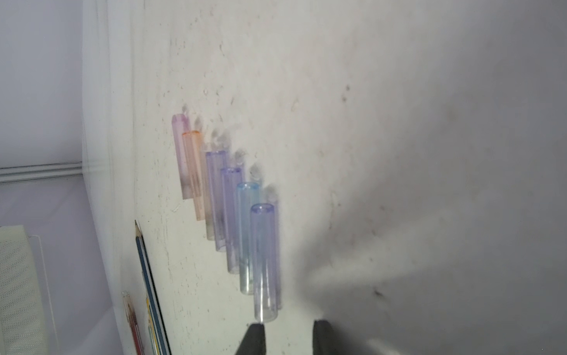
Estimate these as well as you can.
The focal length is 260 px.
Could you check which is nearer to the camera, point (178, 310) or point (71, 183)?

Point (178, 310)

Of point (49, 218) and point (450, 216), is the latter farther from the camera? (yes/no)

No

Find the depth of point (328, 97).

80 mm

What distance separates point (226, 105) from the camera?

125 mm

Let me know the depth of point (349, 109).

75 mm

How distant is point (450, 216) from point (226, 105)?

101 mm

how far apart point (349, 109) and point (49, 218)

936 mm

